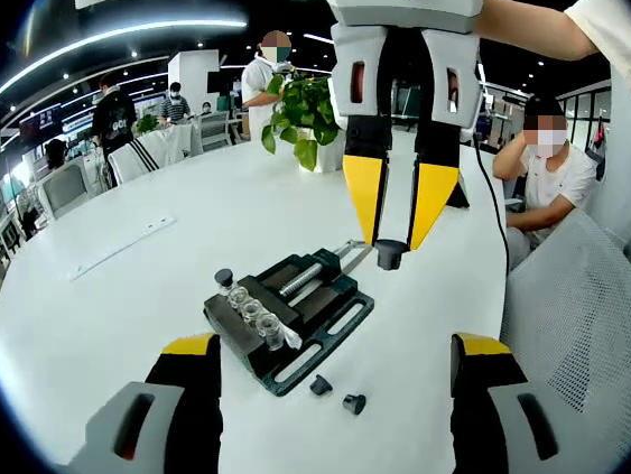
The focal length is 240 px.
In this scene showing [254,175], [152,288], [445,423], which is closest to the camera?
[445,423]

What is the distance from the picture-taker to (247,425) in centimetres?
14.4

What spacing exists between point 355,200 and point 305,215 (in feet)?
1.093

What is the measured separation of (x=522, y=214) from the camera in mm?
618

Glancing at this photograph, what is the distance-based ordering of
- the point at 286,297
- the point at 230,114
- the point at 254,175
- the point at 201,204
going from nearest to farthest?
the point at 286,297 → the point at 201,204 → the point at 254,175 → the point at 230,114

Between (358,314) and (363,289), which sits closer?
(358,314)

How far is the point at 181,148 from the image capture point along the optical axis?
0.940 m

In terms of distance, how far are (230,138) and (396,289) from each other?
3291 mm

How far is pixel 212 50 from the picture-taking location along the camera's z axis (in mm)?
3664

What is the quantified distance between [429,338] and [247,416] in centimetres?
19.5

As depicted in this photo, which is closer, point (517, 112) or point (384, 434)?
point (384, 434)

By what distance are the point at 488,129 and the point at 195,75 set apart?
20.819 ft

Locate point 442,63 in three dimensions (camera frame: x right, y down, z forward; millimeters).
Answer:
(65, -92, 86)

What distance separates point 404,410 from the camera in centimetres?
15.1

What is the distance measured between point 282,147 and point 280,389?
0.998 m

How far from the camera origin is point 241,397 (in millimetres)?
168

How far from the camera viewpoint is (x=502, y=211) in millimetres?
468

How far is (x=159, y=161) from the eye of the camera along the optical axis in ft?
2.844

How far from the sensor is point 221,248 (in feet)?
1.190

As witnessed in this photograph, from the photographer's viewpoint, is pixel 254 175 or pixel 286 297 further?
pixel 254 175

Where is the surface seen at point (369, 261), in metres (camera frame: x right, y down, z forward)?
(0.076, 0.035, 0.329)

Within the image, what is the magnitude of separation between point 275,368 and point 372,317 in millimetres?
118

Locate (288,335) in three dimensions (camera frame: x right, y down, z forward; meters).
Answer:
(-0.023, 0.081, 0.183)
